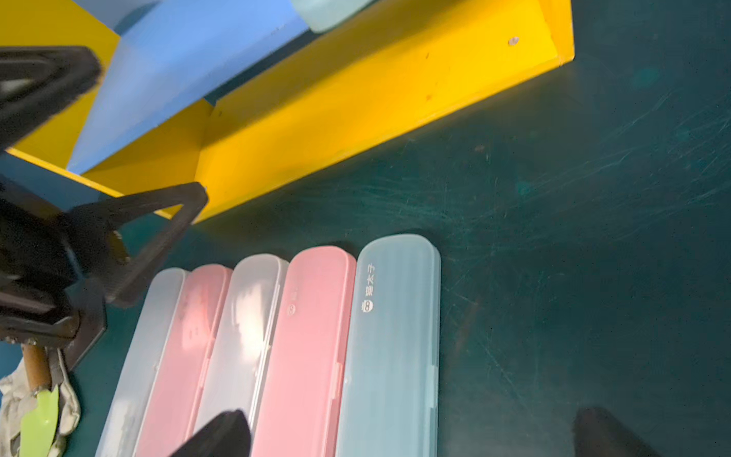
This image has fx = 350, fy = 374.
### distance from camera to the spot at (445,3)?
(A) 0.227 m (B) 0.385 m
B

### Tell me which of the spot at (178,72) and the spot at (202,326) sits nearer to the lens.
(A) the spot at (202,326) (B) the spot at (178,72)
B

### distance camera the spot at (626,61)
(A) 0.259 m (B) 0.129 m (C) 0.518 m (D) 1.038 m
A

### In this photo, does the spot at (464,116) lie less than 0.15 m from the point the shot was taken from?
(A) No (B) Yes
A

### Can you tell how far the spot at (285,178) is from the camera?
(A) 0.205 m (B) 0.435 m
B

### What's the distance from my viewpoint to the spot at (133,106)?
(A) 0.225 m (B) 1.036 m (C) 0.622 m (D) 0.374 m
D

